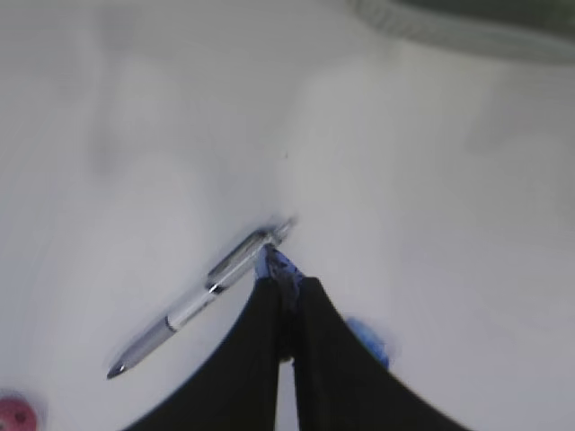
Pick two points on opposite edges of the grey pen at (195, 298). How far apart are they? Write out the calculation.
Actual size ≈ 14.6 cm
Endpoints: (107, 375), (281, 224)
Size in the image = √((281 - 107)² + (375 - 224)²) = 230 px
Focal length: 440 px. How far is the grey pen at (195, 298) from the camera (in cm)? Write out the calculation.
Distance from the camera = focal length · actual size / size in the image = 440 · 14.6 / 230 = 27.9 cm
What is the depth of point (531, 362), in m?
0.28
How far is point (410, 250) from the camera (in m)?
0.27
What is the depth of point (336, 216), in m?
0.27
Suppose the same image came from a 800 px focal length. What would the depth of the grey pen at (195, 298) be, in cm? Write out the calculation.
Distance from the camera = focal length · actual size / size in the image = 800 · 14.6 / 230 = 50.8 cm
